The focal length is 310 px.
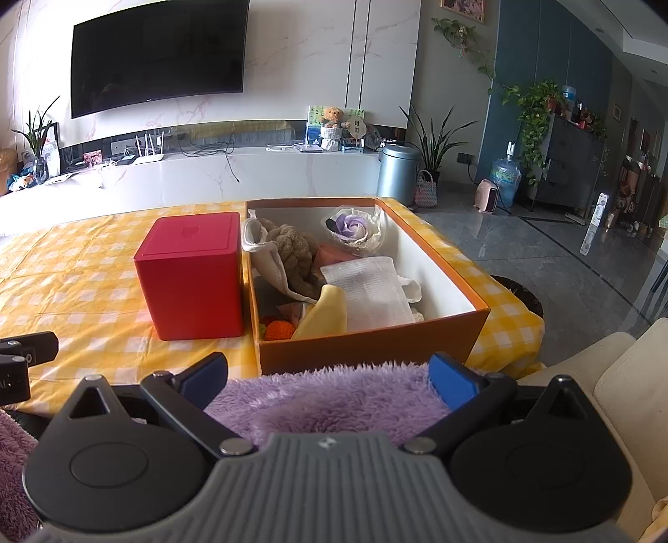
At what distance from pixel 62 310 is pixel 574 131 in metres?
3.540

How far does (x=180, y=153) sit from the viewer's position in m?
1.695

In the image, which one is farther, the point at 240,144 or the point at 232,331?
the point at 240,144

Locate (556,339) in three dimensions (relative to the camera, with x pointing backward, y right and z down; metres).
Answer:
(-1.030, 0.932, 0.230)

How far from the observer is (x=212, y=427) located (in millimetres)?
66

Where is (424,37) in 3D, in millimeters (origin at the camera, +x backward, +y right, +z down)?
(-1689, 693, -1794)

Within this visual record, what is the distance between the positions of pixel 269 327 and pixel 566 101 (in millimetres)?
3376

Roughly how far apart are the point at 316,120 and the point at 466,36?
143.0 centimetres

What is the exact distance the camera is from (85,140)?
151.2 cm

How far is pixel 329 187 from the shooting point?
6.456 feet

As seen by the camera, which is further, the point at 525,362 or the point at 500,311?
the point at 500,311

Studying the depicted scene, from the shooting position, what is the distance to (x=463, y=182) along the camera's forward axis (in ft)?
8.139

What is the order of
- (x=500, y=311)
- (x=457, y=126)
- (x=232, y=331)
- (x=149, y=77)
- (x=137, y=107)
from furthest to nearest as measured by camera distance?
1. (x=457, y=126)
2. (x=137, y=107)
3. (x=149, y=77)
4. (x=500, y=311)
5. (x=232, y=331)

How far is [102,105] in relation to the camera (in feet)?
4.436

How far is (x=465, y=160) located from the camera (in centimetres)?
236.1

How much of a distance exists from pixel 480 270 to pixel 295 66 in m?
1.833

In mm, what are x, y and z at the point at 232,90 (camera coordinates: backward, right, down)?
(-1580, -592, -1170)

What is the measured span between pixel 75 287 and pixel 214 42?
1743 mm

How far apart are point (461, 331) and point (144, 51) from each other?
2146 mm

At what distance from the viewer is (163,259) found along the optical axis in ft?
0.958

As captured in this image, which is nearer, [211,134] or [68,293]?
[68,293]

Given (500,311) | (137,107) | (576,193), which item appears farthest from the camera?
(576,193)

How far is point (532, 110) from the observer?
6.607ft
